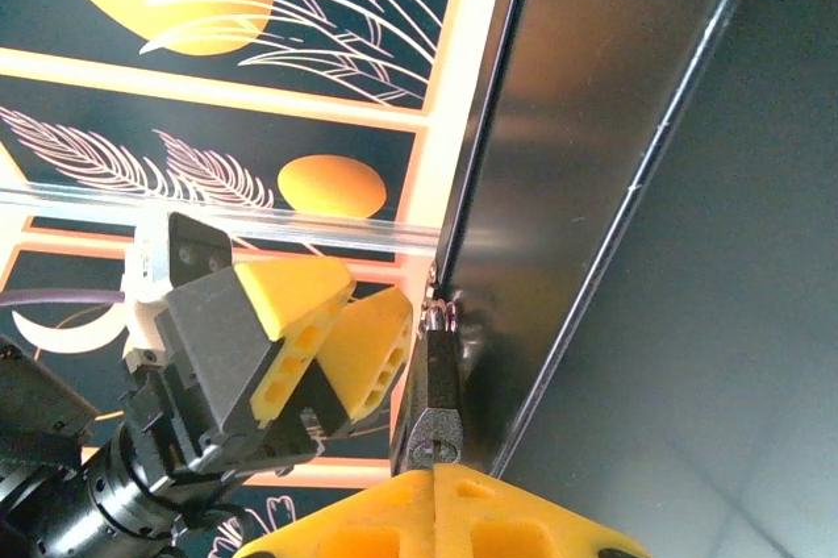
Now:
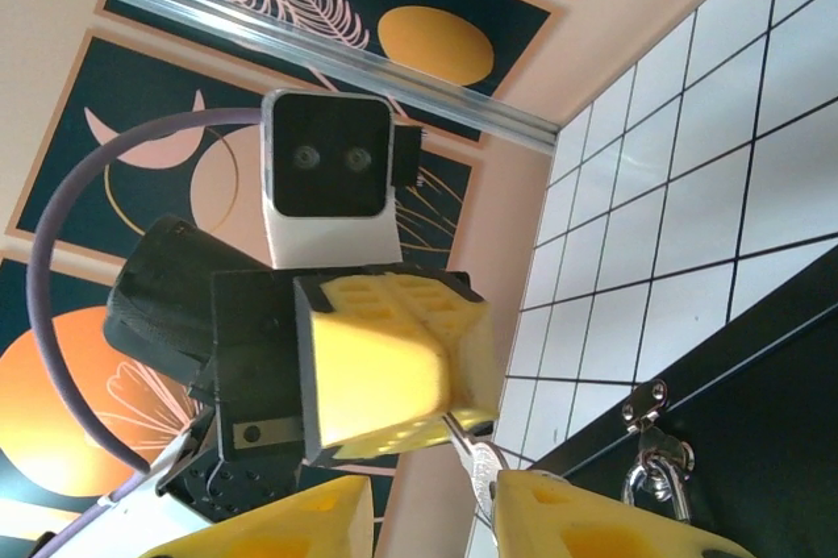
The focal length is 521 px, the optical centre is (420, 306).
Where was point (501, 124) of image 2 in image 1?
[409, 242]
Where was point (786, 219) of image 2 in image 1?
hidden
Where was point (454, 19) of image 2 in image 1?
[339, 160]
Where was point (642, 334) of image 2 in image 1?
hidden
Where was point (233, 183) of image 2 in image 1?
hidden
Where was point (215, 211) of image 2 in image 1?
hidden
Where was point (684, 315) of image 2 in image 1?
hidden
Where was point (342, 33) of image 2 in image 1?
[249, 198]
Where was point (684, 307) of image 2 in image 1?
hidden
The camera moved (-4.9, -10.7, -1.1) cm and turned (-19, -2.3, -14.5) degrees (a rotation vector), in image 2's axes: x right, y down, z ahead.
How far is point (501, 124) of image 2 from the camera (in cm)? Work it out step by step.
Match in image 1: (409, 242)
Lens distortion: small
Without the rotation = (409, 242) rotated by (19, 2.3, 14.5) degrees = (471, 56)
Shift in y = 56 − 124 = -68 px
Pixels from centre = 56 − 306 = -250 px
Depth = (focal length × move down − pixels from centre × move ahead) / shift = (521 × (-10.7) − (-250) × (-1.1)) / (-68) = (-5574.7 − 275) / (-68) = -5849.7 / (-68) = 86.0 cm
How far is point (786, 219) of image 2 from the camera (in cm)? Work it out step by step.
Match in image 1: hidden, so can't triangulate
Depth ≈ 35.8 cm
